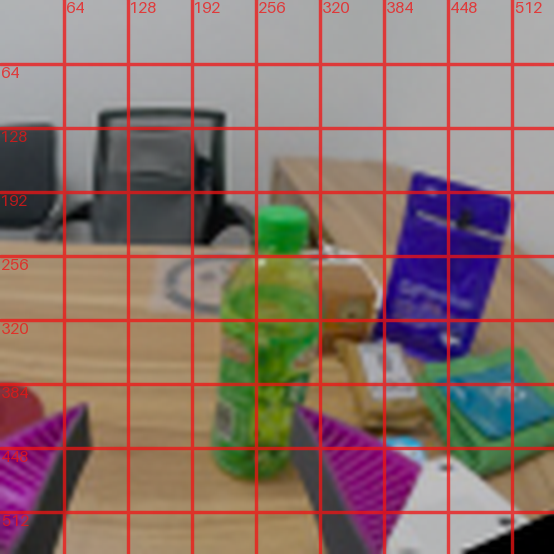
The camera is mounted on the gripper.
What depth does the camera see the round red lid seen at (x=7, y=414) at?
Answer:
about 30.7 centimeters
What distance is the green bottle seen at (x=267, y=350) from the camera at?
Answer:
about 24.6 centimeters
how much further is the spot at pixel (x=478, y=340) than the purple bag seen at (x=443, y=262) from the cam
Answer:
about 7.1 centimeters
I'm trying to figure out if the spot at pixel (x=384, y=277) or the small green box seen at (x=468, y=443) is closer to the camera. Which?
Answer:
the small green box seen at (x=468, y=443)
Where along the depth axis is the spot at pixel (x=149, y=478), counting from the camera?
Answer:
about 29.0 centimeters
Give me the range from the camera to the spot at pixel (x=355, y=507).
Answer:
about 9.3 centimeters
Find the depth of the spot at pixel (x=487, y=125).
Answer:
about 95.1 centimeters
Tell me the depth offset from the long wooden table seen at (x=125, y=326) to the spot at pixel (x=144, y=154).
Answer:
about 68.4 centimeters
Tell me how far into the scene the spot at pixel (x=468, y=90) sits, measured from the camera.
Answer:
about 100.7 centimeters
